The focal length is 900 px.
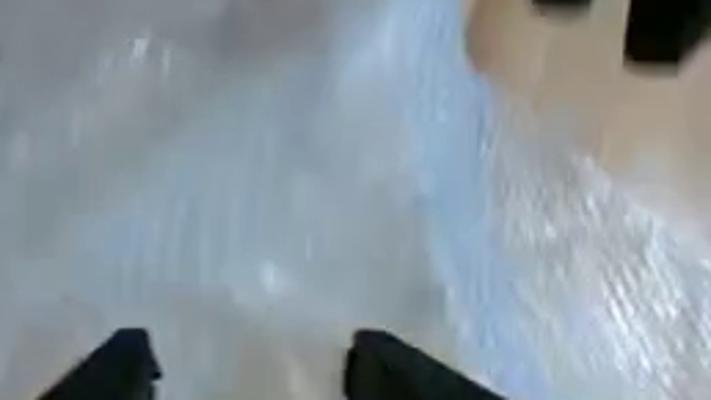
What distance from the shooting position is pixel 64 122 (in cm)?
30.3

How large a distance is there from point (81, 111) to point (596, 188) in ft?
0.808

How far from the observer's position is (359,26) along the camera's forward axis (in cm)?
38.3

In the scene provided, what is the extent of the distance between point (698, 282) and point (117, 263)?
0.294 metres

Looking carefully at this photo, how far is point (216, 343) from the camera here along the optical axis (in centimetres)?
31.7

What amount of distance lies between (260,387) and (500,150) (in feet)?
0.520

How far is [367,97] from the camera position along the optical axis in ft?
1.240

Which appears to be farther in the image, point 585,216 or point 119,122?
point 585,216

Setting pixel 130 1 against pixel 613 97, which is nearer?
pixel 130 1

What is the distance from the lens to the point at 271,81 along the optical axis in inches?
13.90

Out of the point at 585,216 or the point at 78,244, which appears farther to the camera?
the point at 585,216

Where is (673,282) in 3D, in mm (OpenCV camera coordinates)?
(146, 40, 456)

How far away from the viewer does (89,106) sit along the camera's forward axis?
0.309 metres

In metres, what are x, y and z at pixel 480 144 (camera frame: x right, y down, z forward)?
(0.052, -0.024, 0.407)

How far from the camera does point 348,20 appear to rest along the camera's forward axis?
38.1 centimetres

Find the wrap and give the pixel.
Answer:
(221, 169)

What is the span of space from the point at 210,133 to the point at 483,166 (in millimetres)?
130

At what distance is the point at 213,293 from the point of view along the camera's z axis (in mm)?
320
